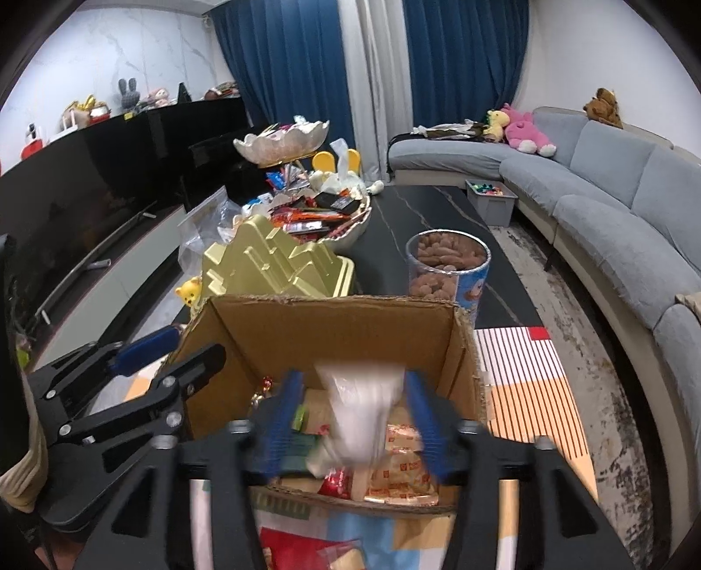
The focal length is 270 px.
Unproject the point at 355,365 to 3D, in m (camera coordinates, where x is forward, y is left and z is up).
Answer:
(0.265, -0.001, -0.063)

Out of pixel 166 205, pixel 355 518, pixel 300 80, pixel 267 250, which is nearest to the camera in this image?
pixel 355 518

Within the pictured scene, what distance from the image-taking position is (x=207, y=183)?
4.978 ft

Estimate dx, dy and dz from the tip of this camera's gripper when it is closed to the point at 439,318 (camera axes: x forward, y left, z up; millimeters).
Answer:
(78, -67, 23)

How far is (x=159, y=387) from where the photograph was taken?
9.5 centimetres

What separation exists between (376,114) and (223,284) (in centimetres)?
236.2

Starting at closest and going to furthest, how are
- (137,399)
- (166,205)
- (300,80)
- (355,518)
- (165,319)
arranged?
1. (137,399)
2. (355,518)
3. (165,319)
4. (166,205)
5. (300,80)

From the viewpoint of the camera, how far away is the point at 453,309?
197 mm

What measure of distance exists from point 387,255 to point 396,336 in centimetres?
34.3

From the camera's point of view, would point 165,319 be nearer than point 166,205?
Yes

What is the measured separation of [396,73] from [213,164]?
1736mm

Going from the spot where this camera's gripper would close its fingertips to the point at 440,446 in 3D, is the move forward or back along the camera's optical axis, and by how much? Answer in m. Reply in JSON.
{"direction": "back", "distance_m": 0.057}

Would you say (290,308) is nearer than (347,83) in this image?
Yes

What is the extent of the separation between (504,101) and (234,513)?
2892 millimetres

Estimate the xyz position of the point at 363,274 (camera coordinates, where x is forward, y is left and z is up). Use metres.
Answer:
(0.502, -0.017, 0.052)

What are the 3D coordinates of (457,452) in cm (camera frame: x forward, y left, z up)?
(6.9, -3.1, -4.6)

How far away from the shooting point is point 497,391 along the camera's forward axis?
0.947 ft

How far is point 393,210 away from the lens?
73.0 centimetres

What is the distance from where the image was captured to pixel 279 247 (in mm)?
281

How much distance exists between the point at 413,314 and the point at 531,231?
5.268 ft

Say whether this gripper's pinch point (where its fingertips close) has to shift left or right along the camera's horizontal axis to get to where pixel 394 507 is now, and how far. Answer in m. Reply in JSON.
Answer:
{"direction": "right", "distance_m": 0.018}

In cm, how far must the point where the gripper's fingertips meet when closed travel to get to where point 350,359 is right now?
13.2

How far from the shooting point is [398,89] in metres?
1.83

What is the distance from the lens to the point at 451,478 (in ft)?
0.21

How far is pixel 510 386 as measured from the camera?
0.951ft

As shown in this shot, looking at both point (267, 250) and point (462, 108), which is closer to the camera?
point (267, 250)

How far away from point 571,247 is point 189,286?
4.130 ft
